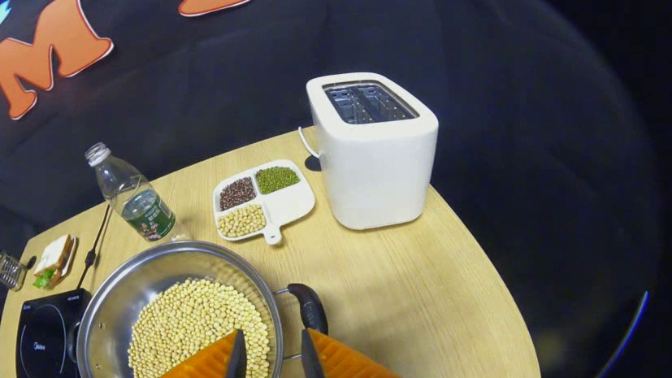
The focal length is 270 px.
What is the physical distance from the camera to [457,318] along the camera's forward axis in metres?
0.22

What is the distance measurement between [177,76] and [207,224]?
1.228ft

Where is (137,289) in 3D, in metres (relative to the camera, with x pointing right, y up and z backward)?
(-0.252, -0.146, -0.240)

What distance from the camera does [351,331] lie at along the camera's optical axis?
224 millimetres

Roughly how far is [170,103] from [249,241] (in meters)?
0.41

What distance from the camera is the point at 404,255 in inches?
11.52

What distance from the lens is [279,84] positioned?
54.1 cm

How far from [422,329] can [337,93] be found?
341 mm

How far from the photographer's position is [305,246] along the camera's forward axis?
0.32 meters

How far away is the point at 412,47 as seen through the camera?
56.0cm

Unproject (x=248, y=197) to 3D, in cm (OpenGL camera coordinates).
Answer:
(-13.5, -1.5, -38.6)

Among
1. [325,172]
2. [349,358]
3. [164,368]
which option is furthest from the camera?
[325,172]

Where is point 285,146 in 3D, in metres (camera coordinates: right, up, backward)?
(-0.101, 0.101, -0.530)

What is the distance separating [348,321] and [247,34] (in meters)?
0.59

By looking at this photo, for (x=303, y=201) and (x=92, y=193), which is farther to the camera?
(x=92, y=193)

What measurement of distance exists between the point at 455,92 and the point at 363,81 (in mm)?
397

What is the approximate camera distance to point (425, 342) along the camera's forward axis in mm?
205

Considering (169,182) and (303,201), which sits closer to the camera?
(303,201)

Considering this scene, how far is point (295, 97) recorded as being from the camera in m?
0.58

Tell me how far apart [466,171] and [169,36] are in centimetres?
83.7

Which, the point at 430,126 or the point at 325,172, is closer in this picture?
the point at 430,126

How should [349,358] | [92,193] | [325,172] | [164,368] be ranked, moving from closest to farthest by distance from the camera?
1. [349,358]
2. [164,368]
3. [325,172]
4. [92,193]

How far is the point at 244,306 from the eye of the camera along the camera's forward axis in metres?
0.25
